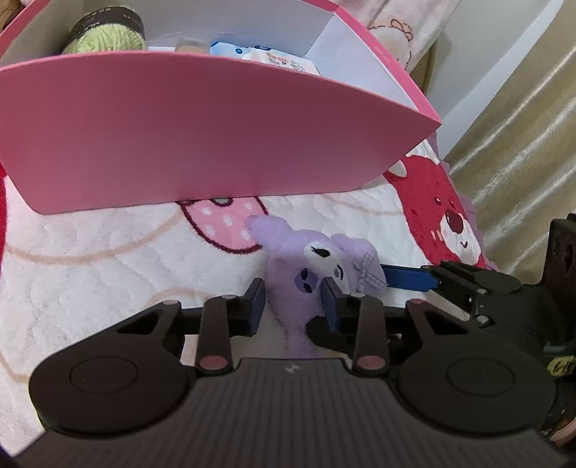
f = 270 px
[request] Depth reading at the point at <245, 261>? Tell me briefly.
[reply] 17.4cm, roughly.
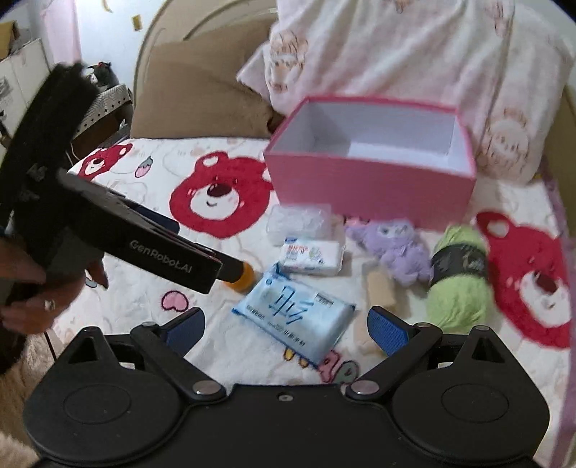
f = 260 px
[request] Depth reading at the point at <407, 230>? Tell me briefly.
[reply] 31.1cm, roughly.
